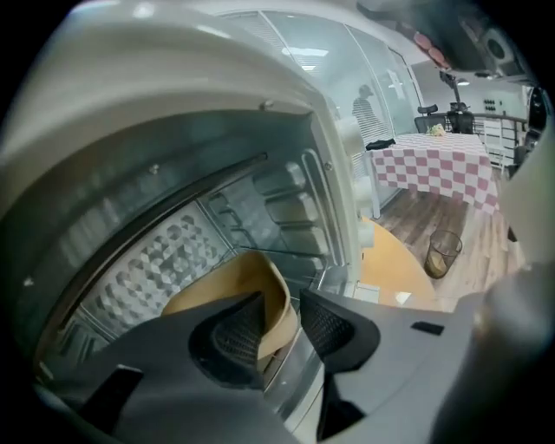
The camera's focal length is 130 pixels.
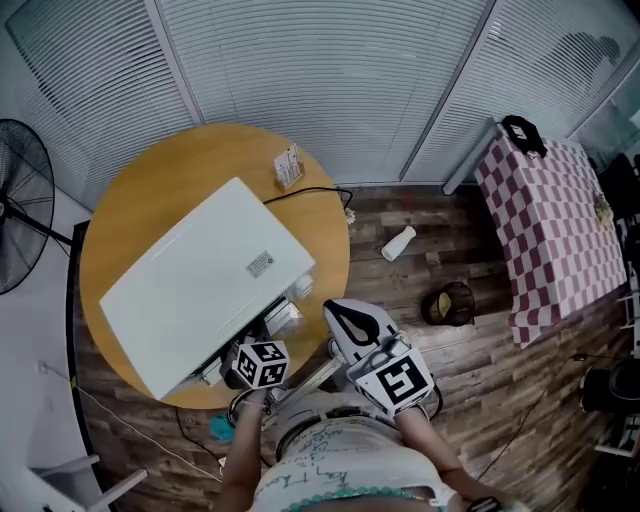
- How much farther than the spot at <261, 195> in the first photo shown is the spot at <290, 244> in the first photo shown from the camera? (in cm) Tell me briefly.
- 2.9 centimeters farther.
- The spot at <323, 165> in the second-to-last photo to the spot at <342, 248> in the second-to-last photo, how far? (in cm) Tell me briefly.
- Approximately 9.2 centimeters.
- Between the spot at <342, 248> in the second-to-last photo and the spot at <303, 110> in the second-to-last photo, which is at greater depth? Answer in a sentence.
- It would be the spot at <342, 248> in the second-to-last photo.
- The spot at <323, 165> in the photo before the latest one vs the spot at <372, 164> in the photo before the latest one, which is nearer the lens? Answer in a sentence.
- The spot at <323, 165> in the photo before the latest one is closer.
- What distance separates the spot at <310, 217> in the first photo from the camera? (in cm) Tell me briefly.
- Roughly 13.1 centimeters.
